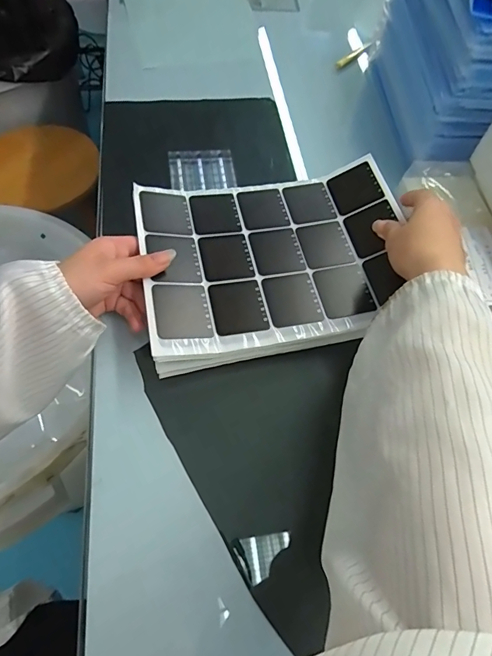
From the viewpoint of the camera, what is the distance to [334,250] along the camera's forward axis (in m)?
0.412

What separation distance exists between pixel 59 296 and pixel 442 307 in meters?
0.280

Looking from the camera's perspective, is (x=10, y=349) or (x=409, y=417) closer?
(x=409, y=417)

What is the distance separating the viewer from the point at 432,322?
9.89 inches

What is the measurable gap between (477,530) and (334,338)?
23.5 centimetres

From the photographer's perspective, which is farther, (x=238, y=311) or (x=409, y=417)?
(x=238, y=311)

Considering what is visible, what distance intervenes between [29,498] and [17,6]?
4.142 feet

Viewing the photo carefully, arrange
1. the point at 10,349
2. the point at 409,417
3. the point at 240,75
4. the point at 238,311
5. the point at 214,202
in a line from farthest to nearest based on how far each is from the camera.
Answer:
the point at 240,75, the point at 214,202, the point at 238,311, the point at 10,349, the point at 409,417

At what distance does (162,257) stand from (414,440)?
257mm

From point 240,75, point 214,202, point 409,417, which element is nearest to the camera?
point 409,417

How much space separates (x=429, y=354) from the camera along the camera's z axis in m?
0.235

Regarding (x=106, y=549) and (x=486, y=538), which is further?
(x=106, y=549)

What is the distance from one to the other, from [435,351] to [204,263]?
232mm

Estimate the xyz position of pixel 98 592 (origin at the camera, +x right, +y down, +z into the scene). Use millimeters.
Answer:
(-119, 213, 325)

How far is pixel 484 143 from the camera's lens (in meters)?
0.414

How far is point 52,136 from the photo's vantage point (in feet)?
3.174

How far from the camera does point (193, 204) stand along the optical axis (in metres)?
0.429

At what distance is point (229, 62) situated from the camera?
44.58 inches

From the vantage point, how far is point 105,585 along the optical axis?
330 mm

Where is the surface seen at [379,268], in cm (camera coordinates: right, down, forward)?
(13.3, -6.0, 40.1)

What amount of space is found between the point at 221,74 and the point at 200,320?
1.064 meters

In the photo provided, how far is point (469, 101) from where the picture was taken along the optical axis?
410 mm

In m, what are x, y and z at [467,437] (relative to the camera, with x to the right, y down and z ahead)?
(0.106, 0.052, 0.192)
